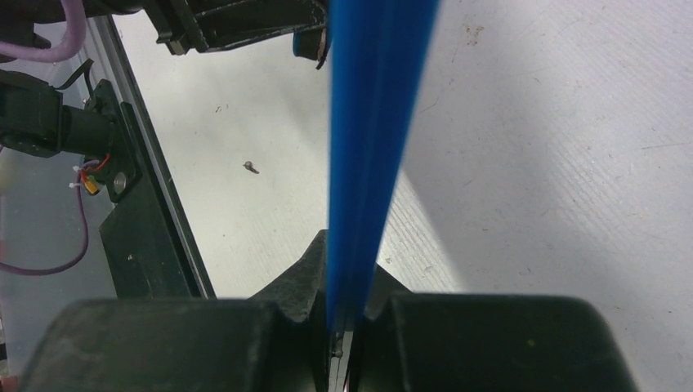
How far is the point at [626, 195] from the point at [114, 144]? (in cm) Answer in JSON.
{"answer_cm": 58.7}
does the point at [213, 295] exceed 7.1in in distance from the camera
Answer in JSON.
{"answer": true}
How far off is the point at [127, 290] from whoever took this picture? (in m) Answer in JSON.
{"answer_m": 0.465}
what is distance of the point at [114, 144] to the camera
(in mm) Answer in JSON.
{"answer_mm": 507}
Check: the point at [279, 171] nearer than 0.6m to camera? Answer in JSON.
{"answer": true}
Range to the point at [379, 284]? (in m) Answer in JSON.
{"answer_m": 0.090}
